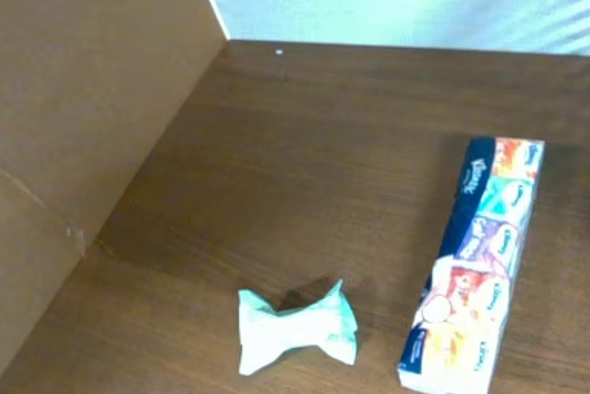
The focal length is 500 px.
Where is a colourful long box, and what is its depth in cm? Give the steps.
Location: (446, 365)
Endpoints: (439, 256), (514, 277)
Size in pixels = √((514 − 439)² + (277 − 256)²) = 78 px
True size ≈ 6.7 cm
Depth = focal length × true size ÷ size in pixels = 500 × 6.7 ÷ 78 = 42.9 cm
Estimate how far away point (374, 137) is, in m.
0.628
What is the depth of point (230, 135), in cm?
70.1
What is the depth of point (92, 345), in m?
0.580
